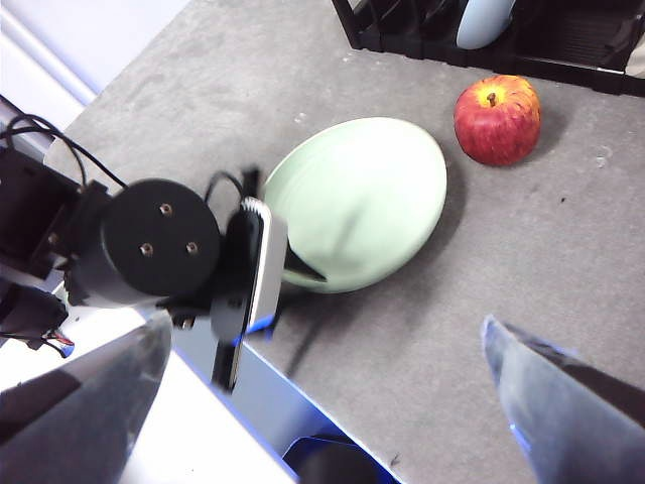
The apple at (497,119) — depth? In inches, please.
Roughly 14.6 in from the viewpoint.
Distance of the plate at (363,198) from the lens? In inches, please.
Maybe 18.1 in.
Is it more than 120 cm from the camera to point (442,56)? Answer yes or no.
no
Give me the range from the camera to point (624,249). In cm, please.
About 34.1 cm from the camera.
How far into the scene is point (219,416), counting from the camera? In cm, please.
Depth: 39.9 cm.
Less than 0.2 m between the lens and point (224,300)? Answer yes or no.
no
